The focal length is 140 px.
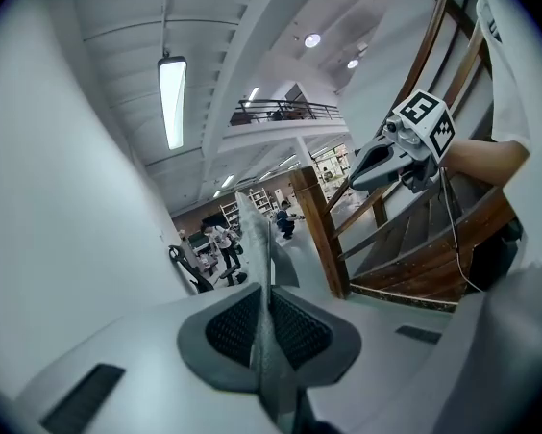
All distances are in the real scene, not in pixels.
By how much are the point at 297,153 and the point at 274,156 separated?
1.030 m

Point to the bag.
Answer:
[266, 260]

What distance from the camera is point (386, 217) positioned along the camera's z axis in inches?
76.68

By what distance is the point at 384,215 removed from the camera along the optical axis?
1932 millimetres

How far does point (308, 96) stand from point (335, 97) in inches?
76.11

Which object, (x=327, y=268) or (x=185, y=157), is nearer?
(x=327, y=268)

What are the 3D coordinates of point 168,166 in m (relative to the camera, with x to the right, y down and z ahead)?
(-1.792, -0.884, 2.142)

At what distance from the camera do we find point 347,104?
5.339 ft

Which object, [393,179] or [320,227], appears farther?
[320,227]

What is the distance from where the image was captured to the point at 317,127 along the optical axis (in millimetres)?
4095

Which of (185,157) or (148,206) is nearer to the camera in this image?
(148,206)

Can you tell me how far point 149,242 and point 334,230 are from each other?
4.904 feet

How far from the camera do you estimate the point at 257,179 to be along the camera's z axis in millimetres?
5185

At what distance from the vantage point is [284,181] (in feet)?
17.909

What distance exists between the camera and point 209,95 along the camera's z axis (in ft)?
4.398

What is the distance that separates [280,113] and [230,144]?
242.7 centimetres

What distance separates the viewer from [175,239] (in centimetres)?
216.5

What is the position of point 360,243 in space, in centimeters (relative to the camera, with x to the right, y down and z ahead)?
(65.4, 19.6, 95.9)
